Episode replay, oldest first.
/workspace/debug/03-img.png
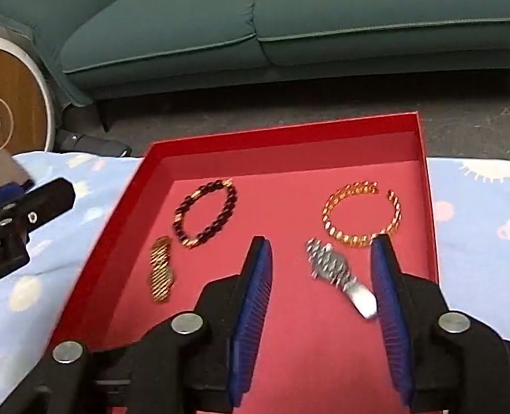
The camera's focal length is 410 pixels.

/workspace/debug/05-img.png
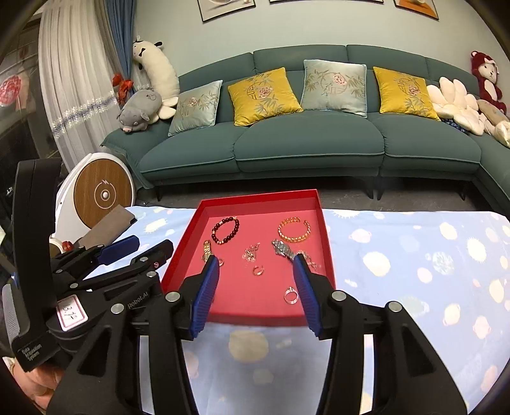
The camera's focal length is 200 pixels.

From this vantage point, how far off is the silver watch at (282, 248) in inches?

I'd estimate 12.4 in.

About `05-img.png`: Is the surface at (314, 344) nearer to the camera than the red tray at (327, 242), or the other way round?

The surface at (314, 344), I think.

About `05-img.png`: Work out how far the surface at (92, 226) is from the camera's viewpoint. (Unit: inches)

Approximately 33.0 in.

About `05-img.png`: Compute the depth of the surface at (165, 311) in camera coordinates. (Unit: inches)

It's roughly 2.6 in from the lens.

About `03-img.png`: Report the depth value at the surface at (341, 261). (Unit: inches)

Its depth is about 10.5 in.

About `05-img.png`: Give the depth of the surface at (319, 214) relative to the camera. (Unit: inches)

12.7 in, roughly.

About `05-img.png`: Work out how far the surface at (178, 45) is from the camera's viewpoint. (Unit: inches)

Somewhere near 48.9 in.

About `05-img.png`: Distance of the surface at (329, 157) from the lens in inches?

Roughly 30.3 in from the viewpoint.

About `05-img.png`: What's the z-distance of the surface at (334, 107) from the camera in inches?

Roughly 38.3 in from the viewpoint.

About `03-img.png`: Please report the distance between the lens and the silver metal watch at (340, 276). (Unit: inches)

Close to 10.1 in.

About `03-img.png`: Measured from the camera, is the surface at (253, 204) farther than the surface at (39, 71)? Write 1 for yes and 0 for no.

0

